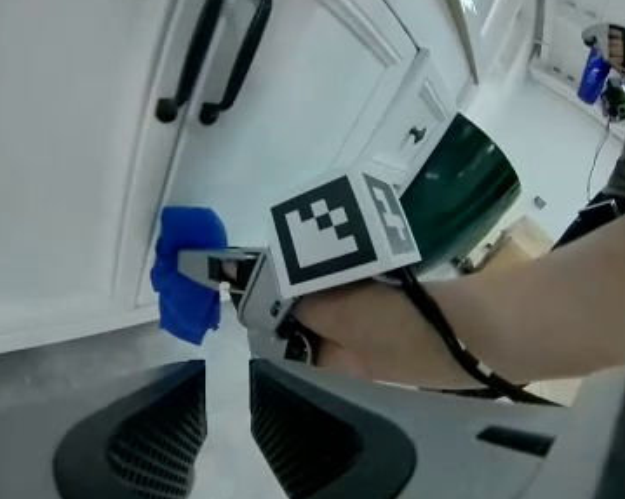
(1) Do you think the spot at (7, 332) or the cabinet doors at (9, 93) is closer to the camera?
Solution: The cabinet doors at (9, 93)
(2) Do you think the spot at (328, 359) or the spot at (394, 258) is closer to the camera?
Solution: The spot at (394, 258)
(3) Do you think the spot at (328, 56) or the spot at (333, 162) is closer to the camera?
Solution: The spot at (328, 56)
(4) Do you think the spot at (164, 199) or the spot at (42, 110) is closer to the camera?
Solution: The spot at (42, 110)
